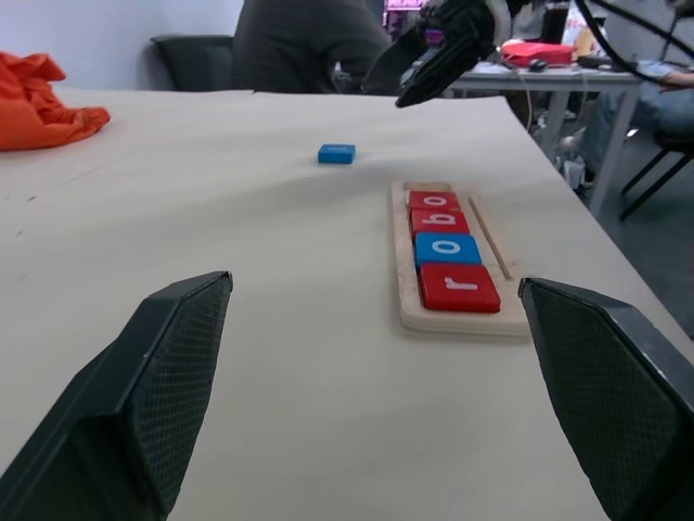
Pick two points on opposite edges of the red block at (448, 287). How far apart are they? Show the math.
True size ≈ 3.2 cm
Edges: (421, 286), (495, 289)
Size in pixels = √((495 − 421)² + (289 − 286)²) = 74 px
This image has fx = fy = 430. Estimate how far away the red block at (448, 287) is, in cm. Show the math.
Distance from the camera = focal length × true size / size in pixels = 430 × 3.2 / 74 = 18.6 cm
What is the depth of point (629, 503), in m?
0.063
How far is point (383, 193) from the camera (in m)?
0.319
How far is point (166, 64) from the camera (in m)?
1.212
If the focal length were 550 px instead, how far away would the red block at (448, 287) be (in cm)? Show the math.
Distance from the camera = focal length × true size / size in pixels = 550 × 3.2 / 74 = 23.8 cm
